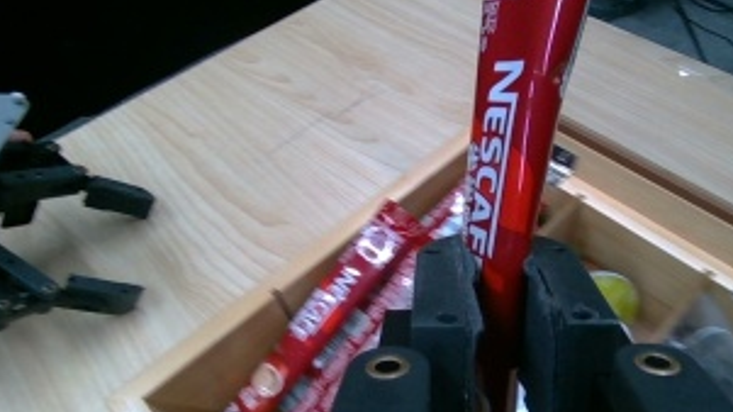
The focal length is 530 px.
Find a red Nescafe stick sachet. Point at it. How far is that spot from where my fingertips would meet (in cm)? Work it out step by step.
Where the fingertips would meet: at (488, 282), depth: about 11.2 cm
Red Nescafe stick sachet: at (393, 232), depth: about 25.3 cm
Forward = object depth - fingertip depth = 25.3 - 11.2 = 14.1 cm
Right of the fingertips: about -3.4 cm
Down from the fingertips: about -1.3 cm
Straight-line distance = sqrt(forward^2 + right^2 + down^2) = sqrt(14.1^2 + (-3.4)^2 + (-1.3)^2) = 14.6 cm
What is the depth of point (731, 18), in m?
1.576
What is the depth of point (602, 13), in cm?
163.2
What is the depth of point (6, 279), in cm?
27.9
